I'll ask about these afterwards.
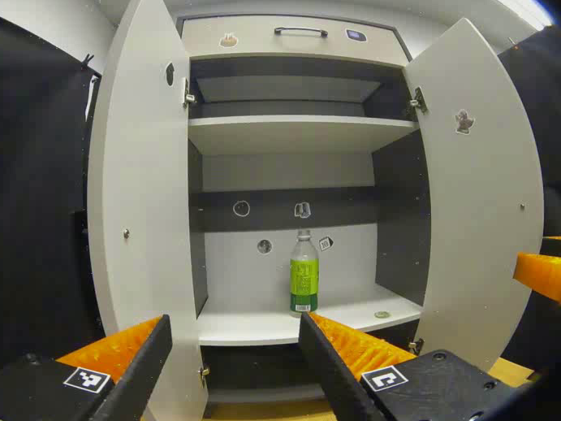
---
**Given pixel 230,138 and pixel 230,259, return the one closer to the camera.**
pixel 230,138

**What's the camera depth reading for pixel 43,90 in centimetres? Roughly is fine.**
50

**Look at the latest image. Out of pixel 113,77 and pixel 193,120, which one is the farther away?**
pixel 193,120

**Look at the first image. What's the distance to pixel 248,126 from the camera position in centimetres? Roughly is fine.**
46

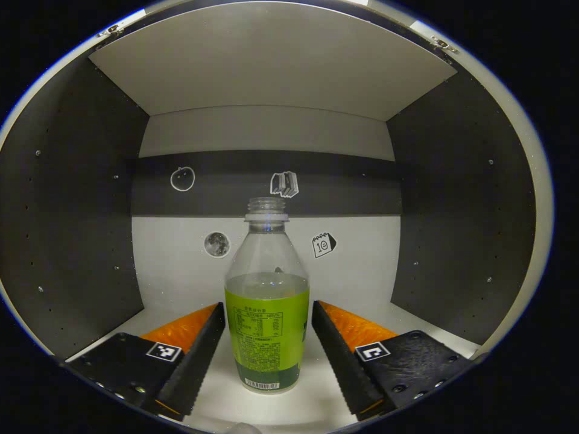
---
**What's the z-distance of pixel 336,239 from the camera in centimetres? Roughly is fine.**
33

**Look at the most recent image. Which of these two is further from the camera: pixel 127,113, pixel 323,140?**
pixel 323,140

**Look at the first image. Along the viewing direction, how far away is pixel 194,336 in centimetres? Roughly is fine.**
40

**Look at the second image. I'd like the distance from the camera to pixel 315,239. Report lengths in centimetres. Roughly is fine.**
32

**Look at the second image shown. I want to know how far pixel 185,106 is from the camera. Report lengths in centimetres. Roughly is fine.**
24

